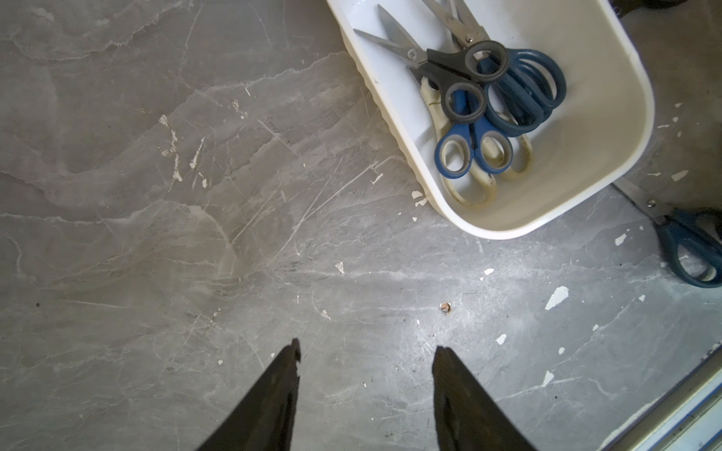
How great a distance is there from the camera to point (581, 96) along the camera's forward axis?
0.204m

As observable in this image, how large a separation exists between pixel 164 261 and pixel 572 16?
38.6 cm

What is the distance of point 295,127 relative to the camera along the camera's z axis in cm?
23.5

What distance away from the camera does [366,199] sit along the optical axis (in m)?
0.234

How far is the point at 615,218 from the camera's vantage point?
231mm

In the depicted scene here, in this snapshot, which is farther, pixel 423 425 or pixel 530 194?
pixel 423 425

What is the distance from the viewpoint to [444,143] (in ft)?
0.690

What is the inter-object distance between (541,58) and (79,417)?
0.506m

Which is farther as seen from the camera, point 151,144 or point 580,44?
point 151,144

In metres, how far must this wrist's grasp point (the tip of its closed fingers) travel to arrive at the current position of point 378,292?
0.139

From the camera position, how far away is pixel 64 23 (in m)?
0.237

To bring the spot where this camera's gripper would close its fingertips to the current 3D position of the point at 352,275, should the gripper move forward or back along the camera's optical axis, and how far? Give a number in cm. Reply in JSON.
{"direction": "forward", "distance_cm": 13.8}

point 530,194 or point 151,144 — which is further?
point 151,144

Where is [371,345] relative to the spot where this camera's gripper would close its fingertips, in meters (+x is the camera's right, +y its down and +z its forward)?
(0.009, 0.059, 0.137)

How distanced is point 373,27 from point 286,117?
0.111 meters

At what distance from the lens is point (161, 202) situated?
0.236 m

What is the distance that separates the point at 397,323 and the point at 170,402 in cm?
22.2

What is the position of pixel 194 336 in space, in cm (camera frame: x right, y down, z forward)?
(-15.6, 10.2, 23.4)

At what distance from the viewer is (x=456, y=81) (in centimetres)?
20.3

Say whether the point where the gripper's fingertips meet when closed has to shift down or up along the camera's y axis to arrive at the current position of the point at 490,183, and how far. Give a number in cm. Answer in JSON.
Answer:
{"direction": "up", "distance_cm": 7.9}

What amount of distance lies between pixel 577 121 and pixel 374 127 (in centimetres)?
17.0

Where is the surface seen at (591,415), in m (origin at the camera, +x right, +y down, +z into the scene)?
(0.209, 0.168, 0.230)

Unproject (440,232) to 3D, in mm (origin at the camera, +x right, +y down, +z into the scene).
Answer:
(73, 11, 233)

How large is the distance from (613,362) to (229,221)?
0.374m

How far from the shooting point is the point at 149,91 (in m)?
0.237
